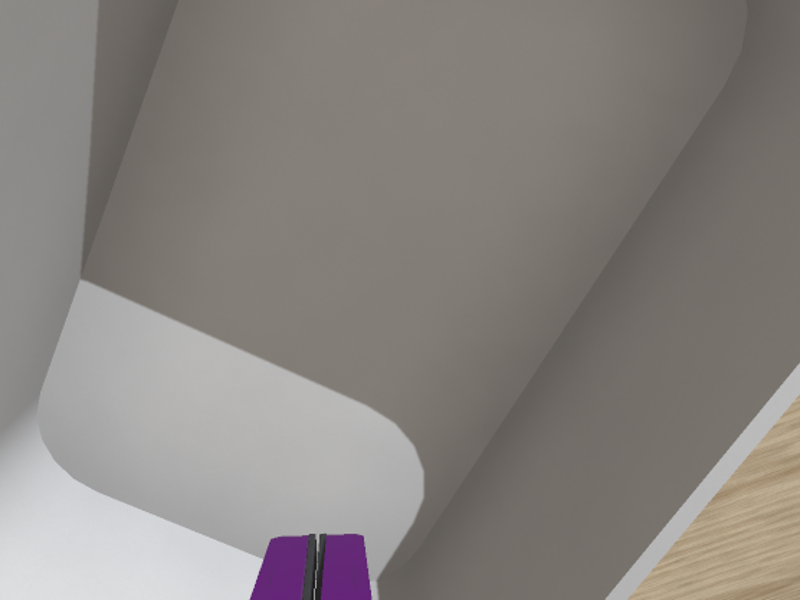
Q1. Am I, at my fingertips, closer than 200 mm to the bin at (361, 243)?
A1. Yes

Q2. How far is it, along the gripper's heading, from the fingertips to the point at (85, 485) in millimetres?
A2. 93 mm

Q3. Check whether the point at (42, 430) sits less than 290 mm away from the jaw tips.
A3. Yes

Q4. How far the fingers are from the point at (243, 268) in millimetres?
A4. 94 mm

Q5. Need to know: does aligning with the point at (85, 485) require a leftward move of the jaws?
A5. Yes

